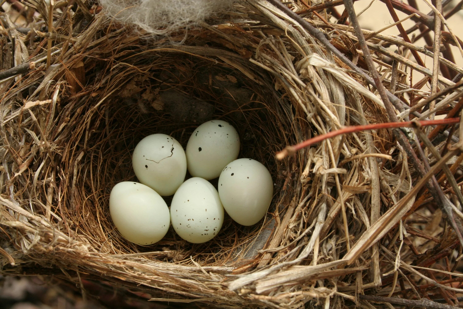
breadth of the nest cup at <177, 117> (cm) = 6.1
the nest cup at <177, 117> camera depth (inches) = 4.7
